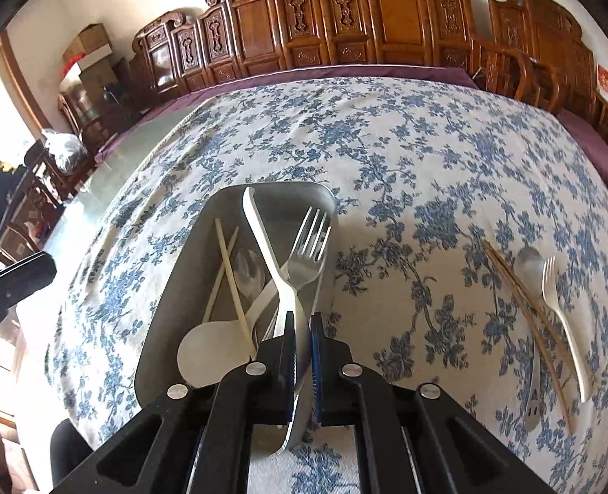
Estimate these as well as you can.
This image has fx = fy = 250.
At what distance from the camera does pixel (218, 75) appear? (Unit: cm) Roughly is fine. 114 cm
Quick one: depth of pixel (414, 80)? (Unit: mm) 451 mm
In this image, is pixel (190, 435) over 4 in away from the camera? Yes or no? No
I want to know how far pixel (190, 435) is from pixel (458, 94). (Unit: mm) 633 mm
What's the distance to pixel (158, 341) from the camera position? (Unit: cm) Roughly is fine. 16 cm
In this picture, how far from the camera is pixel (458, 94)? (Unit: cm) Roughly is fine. 39 cm
